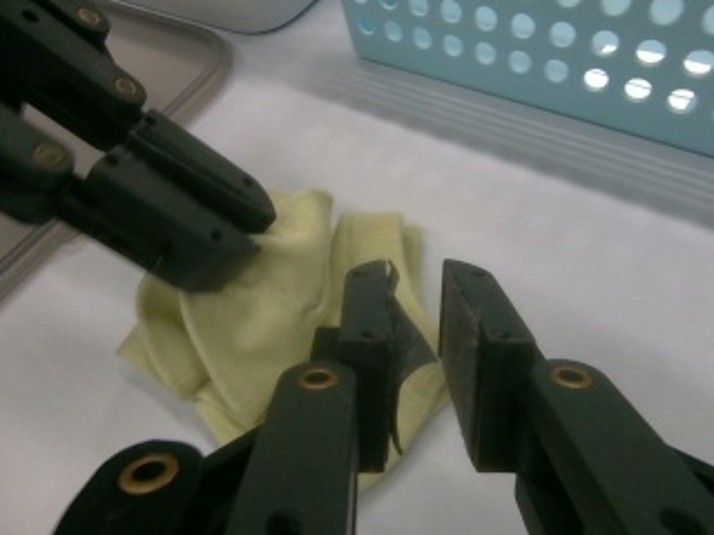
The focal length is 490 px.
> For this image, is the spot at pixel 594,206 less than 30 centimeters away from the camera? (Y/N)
Y
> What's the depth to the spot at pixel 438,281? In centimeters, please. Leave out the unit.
17.3
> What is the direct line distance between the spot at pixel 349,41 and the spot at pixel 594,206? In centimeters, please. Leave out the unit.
15.4
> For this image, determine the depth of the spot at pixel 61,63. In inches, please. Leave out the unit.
4.7
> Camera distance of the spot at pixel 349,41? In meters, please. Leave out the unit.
0.255
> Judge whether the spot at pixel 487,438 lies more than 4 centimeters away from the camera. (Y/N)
Y
